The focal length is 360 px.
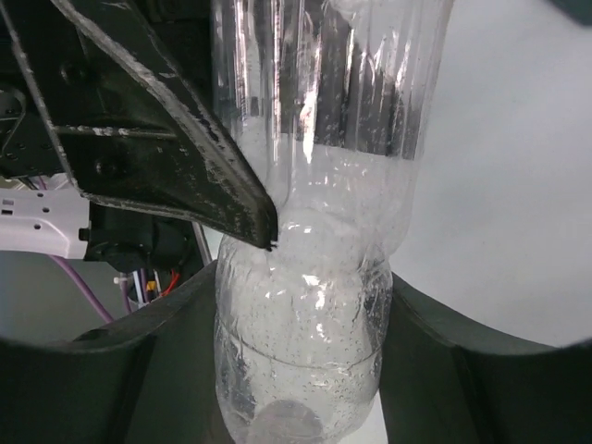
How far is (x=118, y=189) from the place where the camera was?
105mm

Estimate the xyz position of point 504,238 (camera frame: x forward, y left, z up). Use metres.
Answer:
(0.346, -0.197, -0.013)

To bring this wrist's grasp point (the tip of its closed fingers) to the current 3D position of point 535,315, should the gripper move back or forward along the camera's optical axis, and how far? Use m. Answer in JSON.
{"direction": "forward", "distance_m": 0.169}

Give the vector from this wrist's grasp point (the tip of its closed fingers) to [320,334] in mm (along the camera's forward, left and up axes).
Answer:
(-40, -7, -16)

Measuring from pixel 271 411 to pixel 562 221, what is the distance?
13.19 inches

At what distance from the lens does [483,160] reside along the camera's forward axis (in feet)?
1.230

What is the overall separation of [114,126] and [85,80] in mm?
14

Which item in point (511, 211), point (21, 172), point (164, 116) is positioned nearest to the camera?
point (164, 116)

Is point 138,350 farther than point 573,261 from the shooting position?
No

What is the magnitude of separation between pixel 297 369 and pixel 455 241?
0.975ft

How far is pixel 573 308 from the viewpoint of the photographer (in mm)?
309

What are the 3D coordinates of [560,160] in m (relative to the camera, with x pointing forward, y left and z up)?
(0.346, -0.251, 0.062)

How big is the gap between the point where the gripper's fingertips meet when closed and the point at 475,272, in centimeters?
26.4

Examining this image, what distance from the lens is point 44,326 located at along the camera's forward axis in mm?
597

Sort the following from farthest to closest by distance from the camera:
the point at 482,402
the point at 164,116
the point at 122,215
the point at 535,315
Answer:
1. the point at 122,215
2. the point at 535,315
3. the point at 164,116
4. the point at 482,402

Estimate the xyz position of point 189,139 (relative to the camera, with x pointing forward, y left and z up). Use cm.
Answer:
(8.7, 2.7, 2.0)

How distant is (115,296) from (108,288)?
0.86 inches

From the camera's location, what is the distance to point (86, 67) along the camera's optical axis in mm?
93

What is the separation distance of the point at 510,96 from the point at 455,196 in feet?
0.408

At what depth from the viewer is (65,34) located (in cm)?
8.9

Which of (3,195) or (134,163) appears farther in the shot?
(3,195)

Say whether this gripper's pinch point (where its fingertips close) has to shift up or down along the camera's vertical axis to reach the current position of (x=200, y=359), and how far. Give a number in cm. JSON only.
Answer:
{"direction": "down", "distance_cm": 2.1}

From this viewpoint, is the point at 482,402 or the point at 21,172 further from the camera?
the point at 21,172

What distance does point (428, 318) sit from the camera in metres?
0.084

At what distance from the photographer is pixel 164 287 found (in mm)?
501

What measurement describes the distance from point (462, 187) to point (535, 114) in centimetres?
10.3

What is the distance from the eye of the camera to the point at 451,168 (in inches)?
15.20
